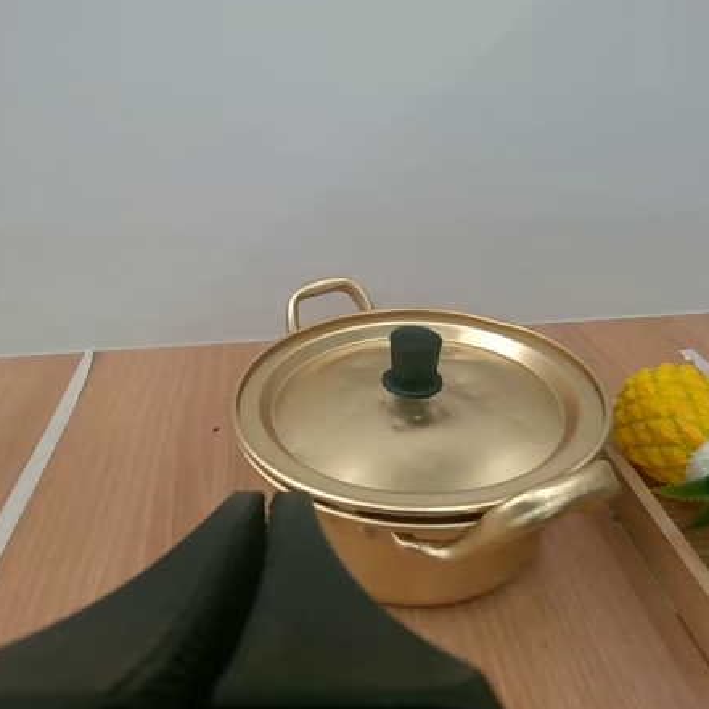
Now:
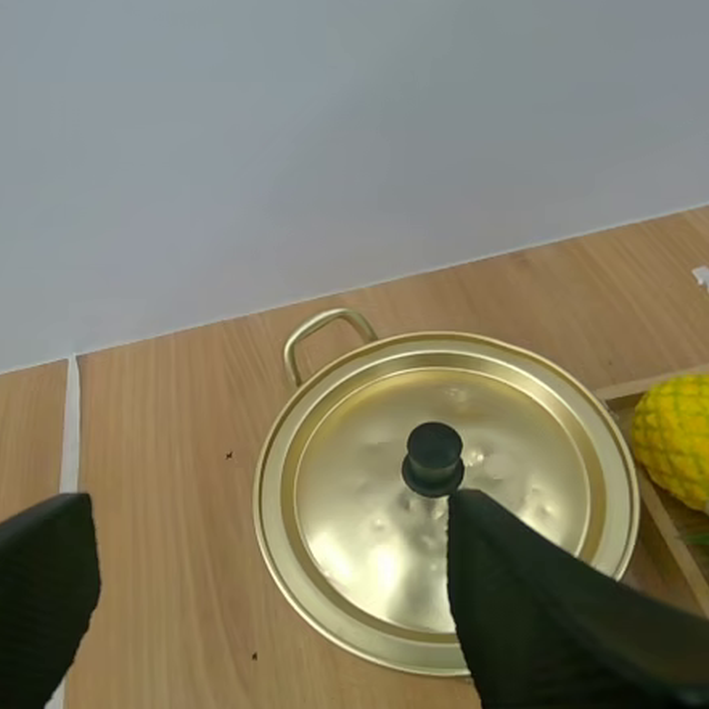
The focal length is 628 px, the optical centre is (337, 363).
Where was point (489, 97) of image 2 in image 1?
[496, 163]
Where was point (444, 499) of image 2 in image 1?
[421, 400]
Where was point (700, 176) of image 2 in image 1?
[684, 281]
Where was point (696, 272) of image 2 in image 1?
[684, 352]
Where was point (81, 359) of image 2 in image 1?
[97, 353]
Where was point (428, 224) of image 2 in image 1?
[436, 278]
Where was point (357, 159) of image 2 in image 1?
[380, 199]
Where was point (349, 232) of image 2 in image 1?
[365, 272]
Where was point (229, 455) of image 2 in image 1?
[215, 429]
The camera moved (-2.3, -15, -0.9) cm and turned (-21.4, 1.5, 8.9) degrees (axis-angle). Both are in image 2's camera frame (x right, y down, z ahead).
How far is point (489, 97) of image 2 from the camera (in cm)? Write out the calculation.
Same point in image 1: (496, 163)
Lens distortion: small
Corrected for the turn = (496, 163) rotated by (21.4, -1.5, -8.9) degrees = (452, -172)
Shift in y = -172 − 97 = -269 px
Pixels from centre = -172 − 363 = -535 px
Depth = (focal length × move down − pixels from centre × move ahead) ÷ shift = (628 × (-15) − (-535) × (-0.9)) ÷ (-269) = (-9420 − 481.5) ÷ (-269) = -9901.5 ÷ (-269) = 36.8 cm
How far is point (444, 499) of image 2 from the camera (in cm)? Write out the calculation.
Same point in image 1: (421, 400)
Lens distortion: small
Corrected for the turn = (421, 400) rotated by (21.4, -1.5, -8.9) degrees = (394, 147)
Shift in y = 147 − 499 = -352 px
Pixels from centre = 147 − 363 = -216 px
Depth = (focal length × move down − pixels from centre × move ahead) ÷ shift = (628 × (-15) − (-216) × (-0.9)) ÷ (-352) = (-9420 − 194.4) ÷ (-352) = -9614.4 ÷ (-352) = 27.3 cm
